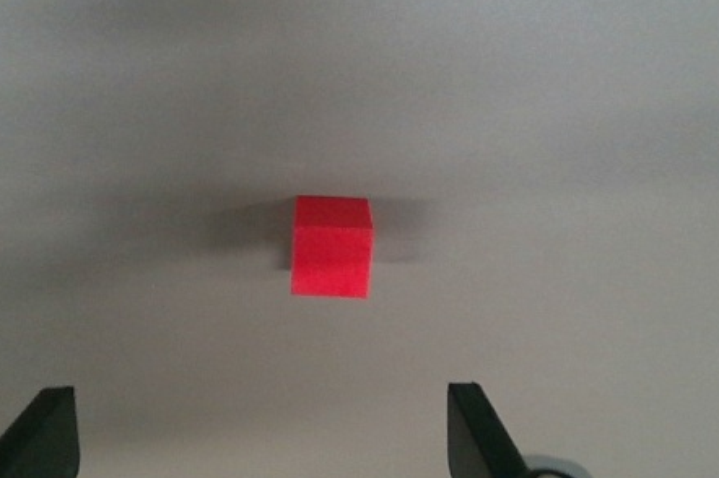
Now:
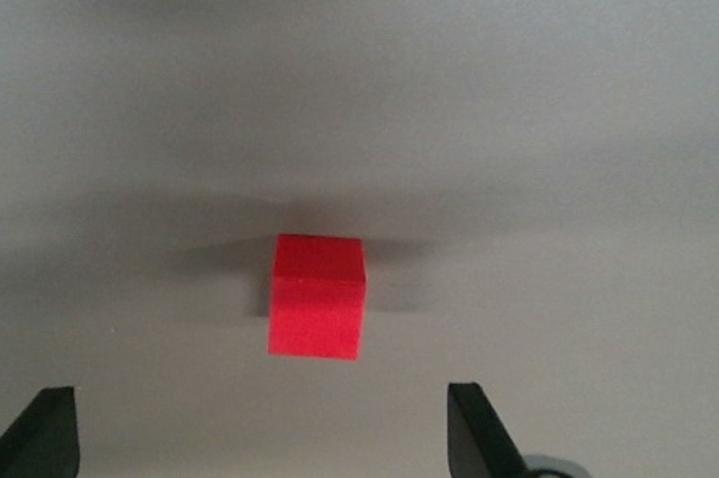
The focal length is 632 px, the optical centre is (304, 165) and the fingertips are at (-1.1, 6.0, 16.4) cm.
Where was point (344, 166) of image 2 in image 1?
[350, 143]
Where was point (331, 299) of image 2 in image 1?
[343, 246]
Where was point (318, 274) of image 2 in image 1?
[331, 225]
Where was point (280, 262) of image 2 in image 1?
[297, 217]
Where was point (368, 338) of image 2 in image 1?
[377, 283]
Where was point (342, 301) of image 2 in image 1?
[353, 247]
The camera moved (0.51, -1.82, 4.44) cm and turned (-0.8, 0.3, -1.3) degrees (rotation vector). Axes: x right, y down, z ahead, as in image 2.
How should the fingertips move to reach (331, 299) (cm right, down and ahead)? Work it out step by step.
In image 1: (343, 246)
Lens distortion: small
Without the rotation = (343, 246) rotated by (0.8, -0.3, 1.3) degrees = (338, 238)
Shift in y = 238 - 299 = -61 px
Pixels from centre = 238 - 165 = 73 px
Depth = (focal length * move down - pixels from centre * move ahead) / shift = (632 * (-1.82) - 73 * 4.44) / (-61) = (-1150.24 - 324.12) / (-61) = -1474.36 / (-61) = 24.2 cm
Right of the camera = (x - centre x) * depth / focal length = (331 - 304) * 24.2 / 632 = 1.0 cm
Down from the camera = (y - centre y) * depth / focal length = (299 - 165) * 24.2 / 632 = 5.1 cm
From the fingertips = (right, down, depth) - fingertips = (1.0, 5.1, 24.2) - (-1.1, 6.0, 16.4) = (2.1, -0.9, 7.8) cm
Would the fingertips close on that exact spot? no
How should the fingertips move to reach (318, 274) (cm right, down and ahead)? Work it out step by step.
In image 1: (331, 225)
Lens distortion: small
Without the rotation = (331, 225) rotated by (0.8, -0.3, 1.3) degrees = (326, 217)
Shift in y = 217 - 274 = -57 px
Pixels from centre = 217 - 165 = 52 px
Depth = (focal length * move down - pixels from centre * move ahead) / shift = (632 * (-1.82) - 52 * 4.44) / (-57) = (-1150.24 - 230.88) / (-57) = -1381.12 / (-57) = 24.2 cm
Right of the camera = (x - centre x) * depth / focal length = (318 - 304) * 24.2 / 632 = 0.5 cm
Down from the camera = (y - centre y) * depth / focal length = (274 - 165) * 24.2 / 632 = 4.2 cm
From the fingertips = (right, down, depth) - fingertips = (0.5, 4.2, 24.2) - (-1.1, 6.0, 16.4) = (1.6, -1.8, 7.8) cm
Would the fingertips close on that exact spot? no
